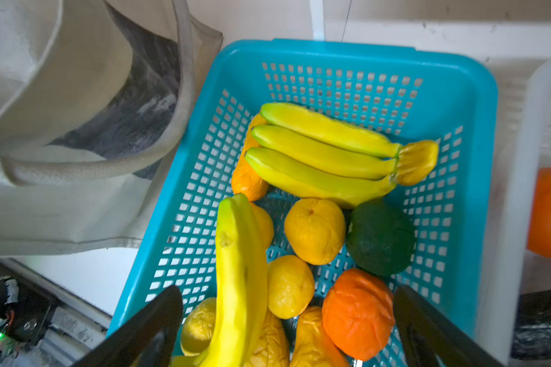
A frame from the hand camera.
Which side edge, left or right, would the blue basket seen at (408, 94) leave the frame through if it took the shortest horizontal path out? Right.
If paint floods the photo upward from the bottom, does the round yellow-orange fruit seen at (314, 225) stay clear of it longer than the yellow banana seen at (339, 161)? No.
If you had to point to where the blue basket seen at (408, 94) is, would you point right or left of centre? Right.
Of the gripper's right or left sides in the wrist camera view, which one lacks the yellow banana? Left.
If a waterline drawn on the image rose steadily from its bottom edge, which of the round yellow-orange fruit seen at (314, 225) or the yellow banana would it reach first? The round yellow-orange fruit.
